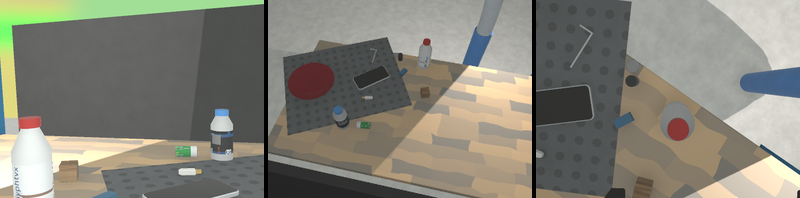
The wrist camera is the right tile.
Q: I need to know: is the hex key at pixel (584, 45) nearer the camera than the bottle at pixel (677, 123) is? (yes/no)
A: no
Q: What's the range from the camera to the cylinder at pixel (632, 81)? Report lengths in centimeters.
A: 42.2
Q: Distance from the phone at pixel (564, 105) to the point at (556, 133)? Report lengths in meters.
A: 0.064
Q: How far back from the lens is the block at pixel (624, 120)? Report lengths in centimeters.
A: 44.7
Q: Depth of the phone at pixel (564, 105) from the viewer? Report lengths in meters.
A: 0.453
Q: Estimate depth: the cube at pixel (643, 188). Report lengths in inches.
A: 17.2
